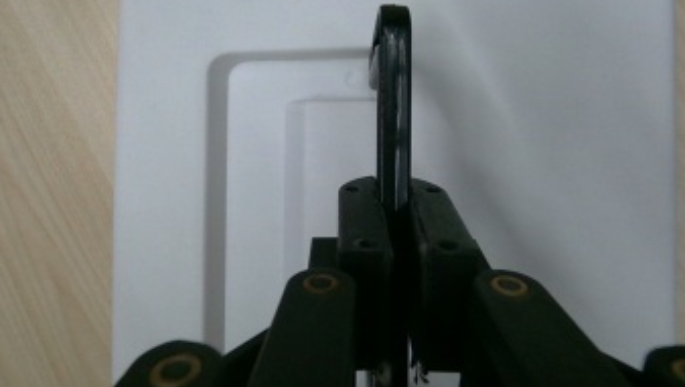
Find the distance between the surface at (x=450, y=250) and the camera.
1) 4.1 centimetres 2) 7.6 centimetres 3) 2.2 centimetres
2)
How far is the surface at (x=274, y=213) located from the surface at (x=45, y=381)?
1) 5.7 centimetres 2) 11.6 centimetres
2)
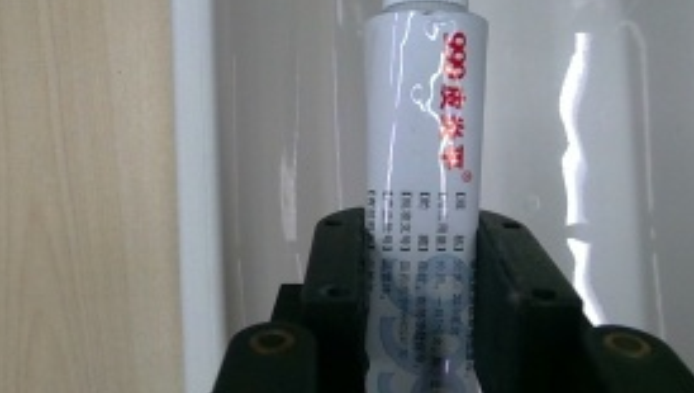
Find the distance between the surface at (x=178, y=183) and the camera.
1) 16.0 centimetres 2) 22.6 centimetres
2)
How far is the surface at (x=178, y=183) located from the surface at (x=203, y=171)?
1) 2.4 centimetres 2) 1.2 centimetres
2)
